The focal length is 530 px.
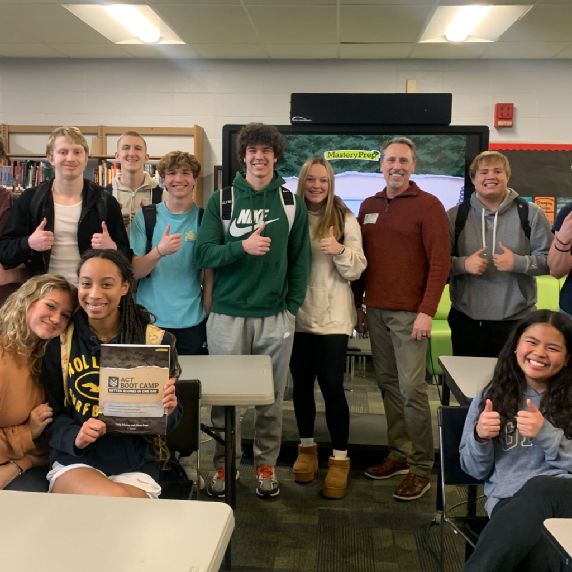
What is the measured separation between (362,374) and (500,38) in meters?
3.09

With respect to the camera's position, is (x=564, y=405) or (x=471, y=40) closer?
(x=564, y=405)

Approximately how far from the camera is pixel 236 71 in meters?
5.19

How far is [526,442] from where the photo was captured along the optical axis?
59.1 inches

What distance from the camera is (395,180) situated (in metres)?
2.40

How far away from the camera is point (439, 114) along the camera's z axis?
3086 millimetres

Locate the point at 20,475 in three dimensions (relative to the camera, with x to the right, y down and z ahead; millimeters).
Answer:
(-738, 528, 1470)

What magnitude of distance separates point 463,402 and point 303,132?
1.96 meters

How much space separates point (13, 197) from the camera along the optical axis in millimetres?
2350

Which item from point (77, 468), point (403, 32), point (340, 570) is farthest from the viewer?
point (403, 32)

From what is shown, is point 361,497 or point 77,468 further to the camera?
point 361,497

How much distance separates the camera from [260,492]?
244 centimetres

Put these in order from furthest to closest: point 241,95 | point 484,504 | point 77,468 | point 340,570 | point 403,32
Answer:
point 241,95 → point 403,32 → point 484,504 → point 340,570 → point 77,468

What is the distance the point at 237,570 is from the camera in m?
1.92

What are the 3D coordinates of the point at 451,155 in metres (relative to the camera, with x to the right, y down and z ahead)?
(0.98, -0.77, 3.14)

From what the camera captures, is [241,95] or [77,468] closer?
[77,468]

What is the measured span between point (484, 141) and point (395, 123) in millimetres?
523

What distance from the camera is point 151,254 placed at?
2.24 metres

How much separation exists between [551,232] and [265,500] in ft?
5.85

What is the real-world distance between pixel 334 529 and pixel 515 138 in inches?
168

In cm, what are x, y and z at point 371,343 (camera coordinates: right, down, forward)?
(42, 28, 257)

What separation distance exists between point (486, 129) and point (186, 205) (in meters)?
1.83

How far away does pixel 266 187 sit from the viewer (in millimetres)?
2301
